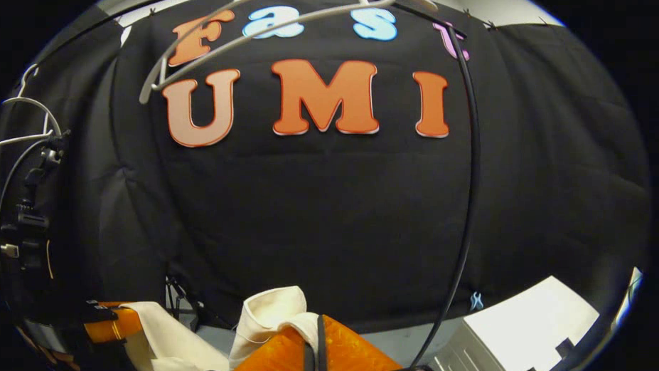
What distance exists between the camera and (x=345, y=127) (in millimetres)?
768

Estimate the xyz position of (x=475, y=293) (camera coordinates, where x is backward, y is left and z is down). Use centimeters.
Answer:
(-94.5, -84.7, 64.4)

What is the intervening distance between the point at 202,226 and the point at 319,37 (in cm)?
95.4

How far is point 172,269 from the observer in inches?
29.40

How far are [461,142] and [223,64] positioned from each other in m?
0.99

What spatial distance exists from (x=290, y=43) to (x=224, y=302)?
50.10 inches

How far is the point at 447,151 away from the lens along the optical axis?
82.2 centimetres

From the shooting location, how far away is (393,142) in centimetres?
79.3

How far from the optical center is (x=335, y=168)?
2.570 ft

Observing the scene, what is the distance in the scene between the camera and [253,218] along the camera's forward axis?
0.78m

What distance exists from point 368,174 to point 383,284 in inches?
21.02

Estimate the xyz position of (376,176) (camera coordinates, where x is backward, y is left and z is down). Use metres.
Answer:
(-0.800, -0.167, -0.036)

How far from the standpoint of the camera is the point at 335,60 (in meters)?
0.73

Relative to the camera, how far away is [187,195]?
2.459 feet

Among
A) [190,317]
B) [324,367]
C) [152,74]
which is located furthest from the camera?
[190,317]

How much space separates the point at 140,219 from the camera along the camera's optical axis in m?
0.68

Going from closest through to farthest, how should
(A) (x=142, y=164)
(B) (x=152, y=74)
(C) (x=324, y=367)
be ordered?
(C) (x=324, y=367) < (B) (x=152, y=74) < (A) (x=142, y=164)

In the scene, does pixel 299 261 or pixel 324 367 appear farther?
pixel 299 261

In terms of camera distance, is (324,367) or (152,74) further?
(152,74)

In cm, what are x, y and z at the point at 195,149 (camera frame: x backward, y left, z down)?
(-73.0, 49.0, -16.3)

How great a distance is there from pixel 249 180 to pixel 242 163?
7.3 cm

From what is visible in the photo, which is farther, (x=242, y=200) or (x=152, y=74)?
(x=242, y=200)

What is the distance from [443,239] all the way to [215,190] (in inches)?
37.11
